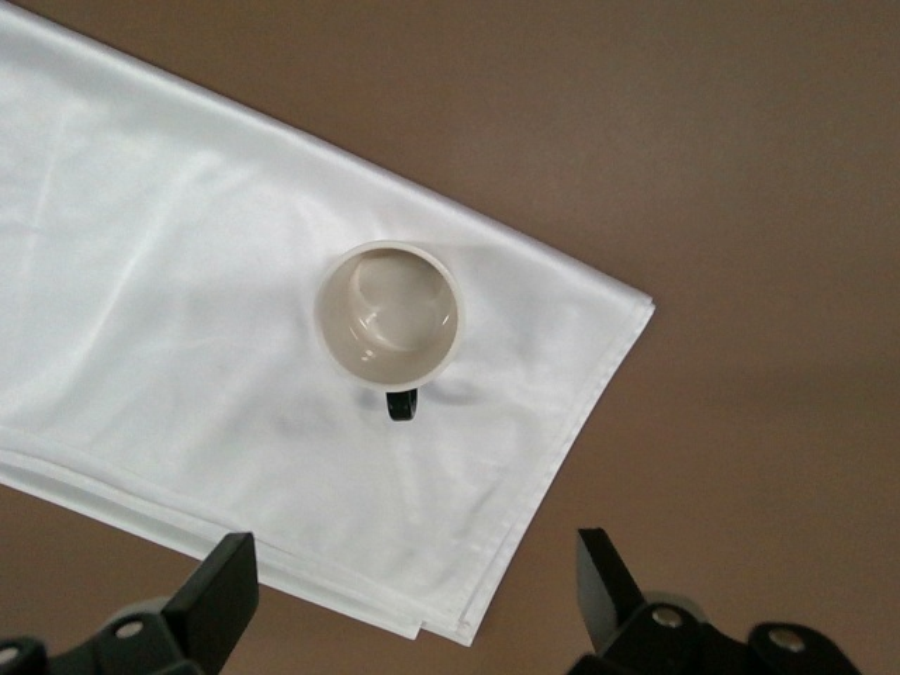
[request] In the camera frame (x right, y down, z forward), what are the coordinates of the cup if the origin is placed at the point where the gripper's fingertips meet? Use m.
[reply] [-0.039, -0.088, 0.259]
